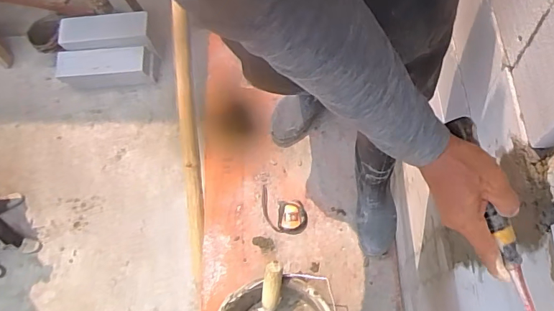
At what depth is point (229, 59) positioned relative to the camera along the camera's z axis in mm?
1282

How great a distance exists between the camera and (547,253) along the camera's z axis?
50.0 centimetres

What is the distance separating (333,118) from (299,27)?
0.817 metres

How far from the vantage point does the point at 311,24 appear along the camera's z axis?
0.315 meters

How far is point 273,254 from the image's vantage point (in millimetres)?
1054

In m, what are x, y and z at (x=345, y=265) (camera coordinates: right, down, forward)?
(0.164, 0.258, 1.009)

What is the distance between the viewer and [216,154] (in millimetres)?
1210

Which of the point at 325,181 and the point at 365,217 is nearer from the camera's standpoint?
the point at 365,217

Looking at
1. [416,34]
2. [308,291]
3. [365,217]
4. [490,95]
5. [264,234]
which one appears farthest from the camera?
[264,234]

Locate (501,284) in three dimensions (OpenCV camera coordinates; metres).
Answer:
(0.395, 0.230, 0.713)

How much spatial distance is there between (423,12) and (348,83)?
0.741 ft

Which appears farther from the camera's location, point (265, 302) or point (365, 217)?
point (365, 217)

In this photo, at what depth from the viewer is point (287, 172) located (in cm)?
111.1

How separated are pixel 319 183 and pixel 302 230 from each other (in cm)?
12.4

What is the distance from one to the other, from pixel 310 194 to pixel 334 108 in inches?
27.79

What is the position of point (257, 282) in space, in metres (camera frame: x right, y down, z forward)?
(-0.034, 0.252, 0.885)

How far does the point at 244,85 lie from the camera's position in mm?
1200

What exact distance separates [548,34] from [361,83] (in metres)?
0.274

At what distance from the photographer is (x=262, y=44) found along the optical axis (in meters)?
0.323

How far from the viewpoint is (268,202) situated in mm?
1096

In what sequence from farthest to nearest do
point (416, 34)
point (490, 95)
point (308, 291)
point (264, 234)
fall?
point (264, 234)
point (308, 291)
point (490, 95)
point (416, 34)

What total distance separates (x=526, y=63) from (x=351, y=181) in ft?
1.960

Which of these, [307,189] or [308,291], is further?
[307,189]
